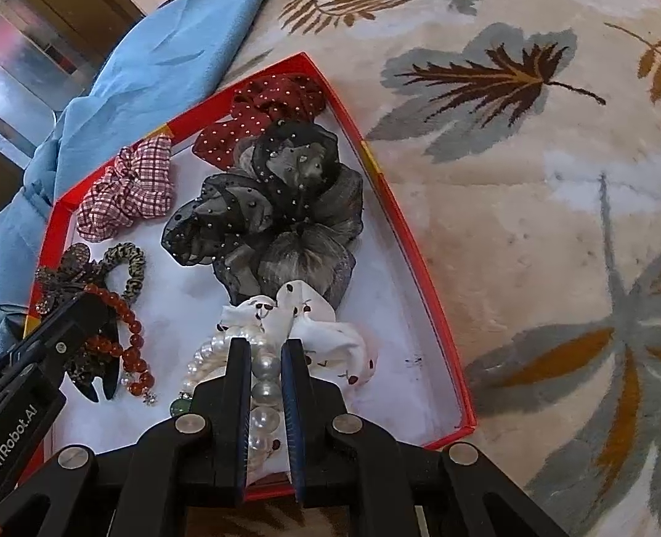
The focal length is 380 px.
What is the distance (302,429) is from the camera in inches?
3.11

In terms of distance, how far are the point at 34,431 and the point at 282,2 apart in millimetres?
469

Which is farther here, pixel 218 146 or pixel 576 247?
pixel 218 146

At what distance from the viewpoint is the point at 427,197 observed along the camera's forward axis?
0.185 meters

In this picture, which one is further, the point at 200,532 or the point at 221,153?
the point at 221,153

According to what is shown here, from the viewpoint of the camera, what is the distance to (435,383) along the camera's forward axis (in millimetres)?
143

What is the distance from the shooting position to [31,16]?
586 mm

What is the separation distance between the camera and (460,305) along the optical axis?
0.155 m

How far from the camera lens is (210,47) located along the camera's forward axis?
1.243 feet

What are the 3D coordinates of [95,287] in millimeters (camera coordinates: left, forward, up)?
(120, 168, -11)

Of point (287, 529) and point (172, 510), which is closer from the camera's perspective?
point (172, 510)

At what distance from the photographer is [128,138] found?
33.8 centimetres

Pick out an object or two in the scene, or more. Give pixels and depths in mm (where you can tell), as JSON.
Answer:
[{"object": "tray", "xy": [427, 295], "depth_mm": 146}, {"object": "white dotted scrunchie", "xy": [328, 332], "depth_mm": 127}, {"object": "white pearl bracelet", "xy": [262, 403]}, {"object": "leaf-patterned blanket", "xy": [575, 133], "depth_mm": 161}]

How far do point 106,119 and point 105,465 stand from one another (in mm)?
460

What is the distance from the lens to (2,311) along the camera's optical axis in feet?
0.789

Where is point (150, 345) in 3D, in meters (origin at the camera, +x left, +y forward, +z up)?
(0.102, 0.197, -0.046)

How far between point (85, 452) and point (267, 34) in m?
0.417

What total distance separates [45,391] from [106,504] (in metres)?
0.067
